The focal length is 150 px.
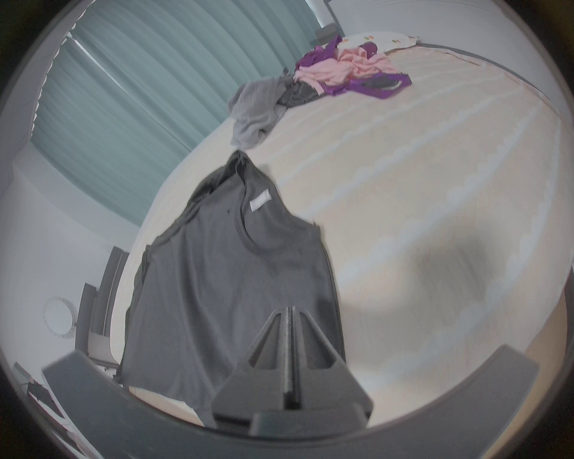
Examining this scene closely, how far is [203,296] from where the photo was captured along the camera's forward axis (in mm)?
185

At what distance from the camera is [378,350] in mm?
78

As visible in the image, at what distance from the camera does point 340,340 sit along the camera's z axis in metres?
0.092

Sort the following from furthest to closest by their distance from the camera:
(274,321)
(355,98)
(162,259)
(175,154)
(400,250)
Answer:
(175,154)
(162,259)
(355,98)
(400,250)
(274,321)

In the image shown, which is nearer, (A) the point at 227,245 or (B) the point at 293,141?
(A) the point at 227,245

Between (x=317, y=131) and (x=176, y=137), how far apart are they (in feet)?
5.532

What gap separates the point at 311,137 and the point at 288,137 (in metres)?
0.060

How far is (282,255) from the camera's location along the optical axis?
6.07 inches

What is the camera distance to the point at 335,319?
0.332 feet

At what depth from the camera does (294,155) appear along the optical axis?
0.756ft

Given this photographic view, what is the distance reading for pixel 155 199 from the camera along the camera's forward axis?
0.978m

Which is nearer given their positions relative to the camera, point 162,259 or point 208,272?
point 208,272

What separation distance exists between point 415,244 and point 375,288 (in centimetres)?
4.5

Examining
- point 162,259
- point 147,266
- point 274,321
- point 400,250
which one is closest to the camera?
point 274,321

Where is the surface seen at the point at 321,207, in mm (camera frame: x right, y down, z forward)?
(37, -24, 159)

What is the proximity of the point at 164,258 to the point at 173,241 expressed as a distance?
52mm

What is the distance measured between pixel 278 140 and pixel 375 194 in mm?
237

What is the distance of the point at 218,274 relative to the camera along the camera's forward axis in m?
0.189

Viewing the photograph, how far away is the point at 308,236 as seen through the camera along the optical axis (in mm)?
148

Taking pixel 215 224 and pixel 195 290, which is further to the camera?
pixel 215 224

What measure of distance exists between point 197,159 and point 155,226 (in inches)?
14.70

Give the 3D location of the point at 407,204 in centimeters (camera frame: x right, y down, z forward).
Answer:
(10.5, -2.2, 11.2)

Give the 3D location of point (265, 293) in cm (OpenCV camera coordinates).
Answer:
(-2.0, 6.2, 14.3)
